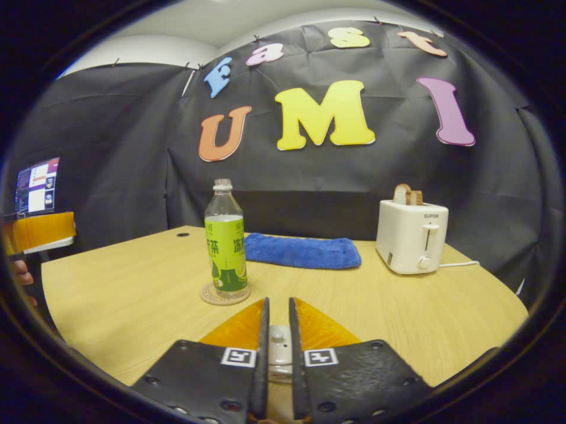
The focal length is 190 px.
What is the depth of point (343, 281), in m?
0.337
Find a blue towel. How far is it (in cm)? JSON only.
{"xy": [291, 252], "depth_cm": 47.3}
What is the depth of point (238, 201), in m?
0.771
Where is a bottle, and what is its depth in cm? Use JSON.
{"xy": [223, 217], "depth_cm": 25.8}
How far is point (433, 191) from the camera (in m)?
0.440
